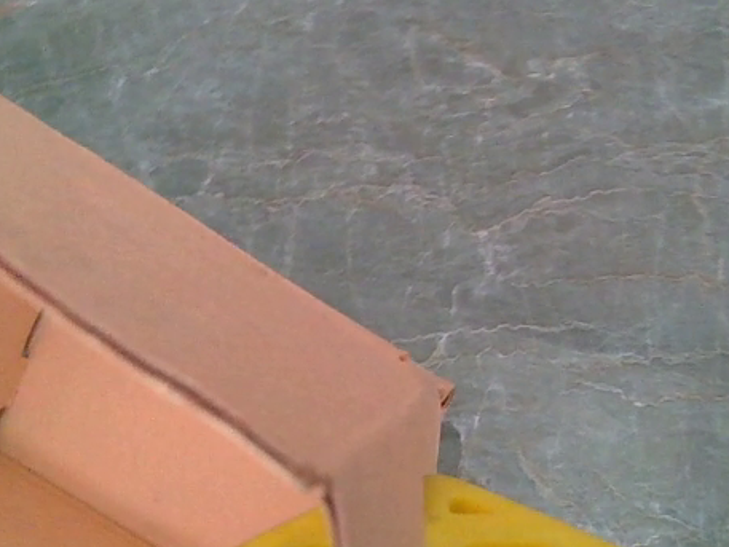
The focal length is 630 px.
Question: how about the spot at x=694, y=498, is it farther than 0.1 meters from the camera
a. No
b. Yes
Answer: b

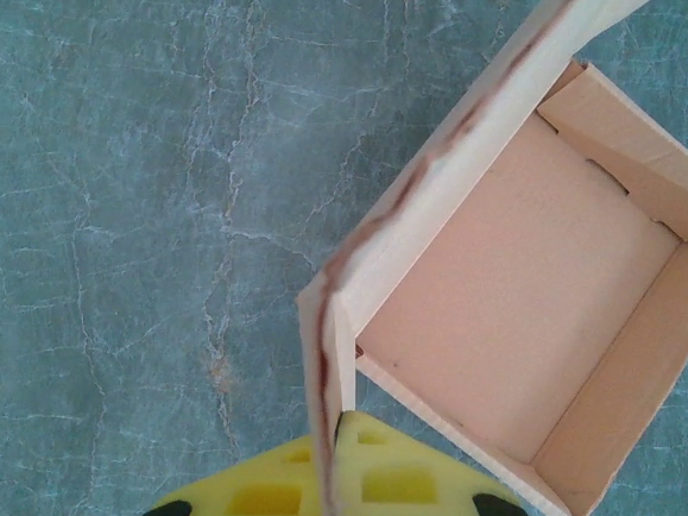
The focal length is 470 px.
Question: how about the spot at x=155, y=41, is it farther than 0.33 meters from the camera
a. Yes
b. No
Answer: b

